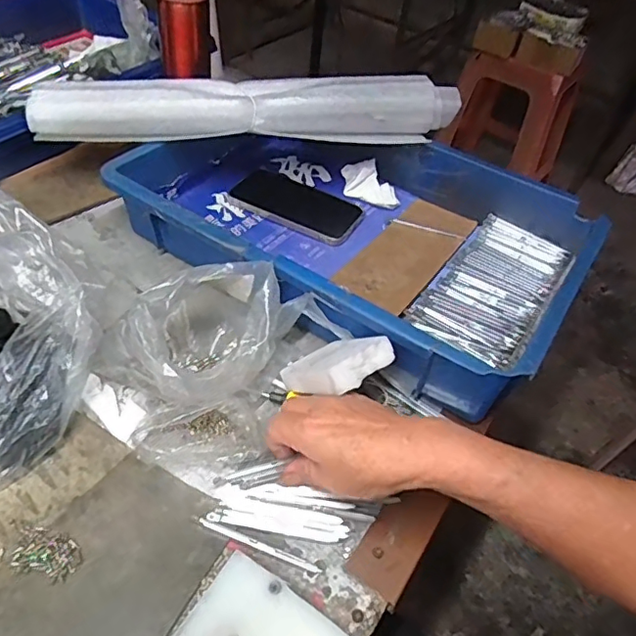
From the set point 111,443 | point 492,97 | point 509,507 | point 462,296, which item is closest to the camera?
point 509,507

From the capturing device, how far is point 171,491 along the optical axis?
387 mm

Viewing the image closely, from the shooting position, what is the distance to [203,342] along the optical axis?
0.47m

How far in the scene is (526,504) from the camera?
0.32 m

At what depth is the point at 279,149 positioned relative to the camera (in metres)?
0.69

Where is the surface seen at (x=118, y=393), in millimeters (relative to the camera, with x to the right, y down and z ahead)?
(-160, 61, 437)

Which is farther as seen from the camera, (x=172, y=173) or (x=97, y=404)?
(x=172, y=173)

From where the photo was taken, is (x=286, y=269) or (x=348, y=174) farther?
(x=348, y=174)

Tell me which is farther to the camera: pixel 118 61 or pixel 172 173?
pixel 118 61

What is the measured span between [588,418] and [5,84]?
121.2 centimetres

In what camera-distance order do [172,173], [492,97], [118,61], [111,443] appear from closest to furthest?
[111,443], [172,173], [118,61], [492,97]

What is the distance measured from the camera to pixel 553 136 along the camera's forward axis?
1637 mm

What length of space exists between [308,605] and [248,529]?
6.3 centimetres

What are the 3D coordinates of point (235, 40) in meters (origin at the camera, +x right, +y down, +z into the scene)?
(-0.324, -1.087, 2.134)

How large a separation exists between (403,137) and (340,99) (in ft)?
0.28

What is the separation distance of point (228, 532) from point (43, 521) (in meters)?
0.12

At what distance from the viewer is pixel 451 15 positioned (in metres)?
1.85

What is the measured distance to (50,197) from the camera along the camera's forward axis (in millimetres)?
580

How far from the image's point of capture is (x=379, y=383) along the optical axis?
46.0cm

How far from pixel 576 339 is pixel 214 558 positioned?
4.164ft

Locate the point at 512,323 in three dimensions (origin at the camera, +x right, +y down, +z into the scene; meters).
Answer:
(0.183, 0.005, 0.514)

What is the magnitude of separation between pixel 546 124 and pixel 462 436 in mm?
1435

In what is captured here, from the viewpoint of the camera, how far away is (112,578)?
343 millimetres
